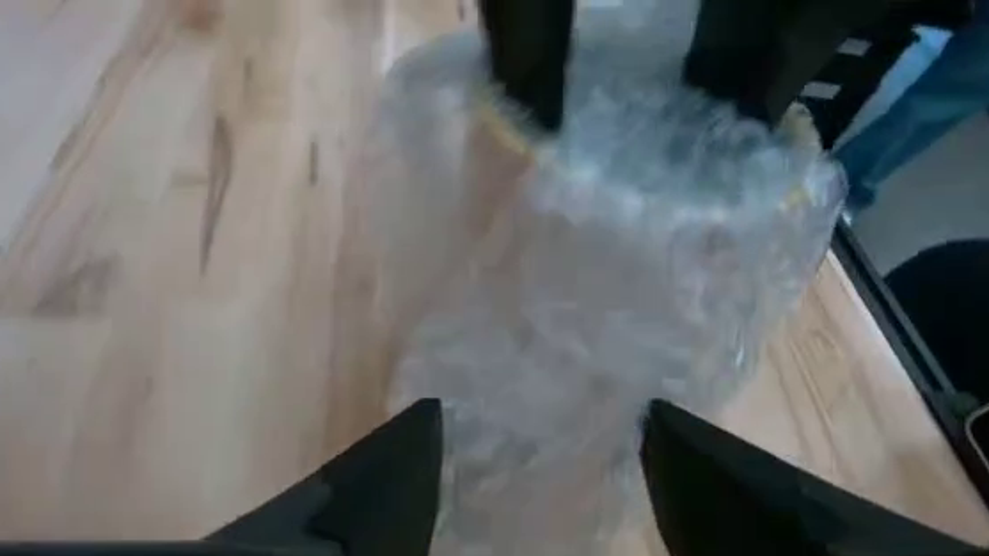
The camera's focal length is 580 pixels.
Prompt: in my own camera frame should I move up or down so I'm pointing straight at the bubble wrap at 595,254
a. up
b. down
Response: a.

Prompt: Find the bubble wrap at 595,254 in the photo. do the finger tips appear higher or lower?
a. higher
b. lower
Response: b.

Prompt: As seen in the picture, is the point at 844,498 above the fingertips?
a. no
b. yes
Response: a.

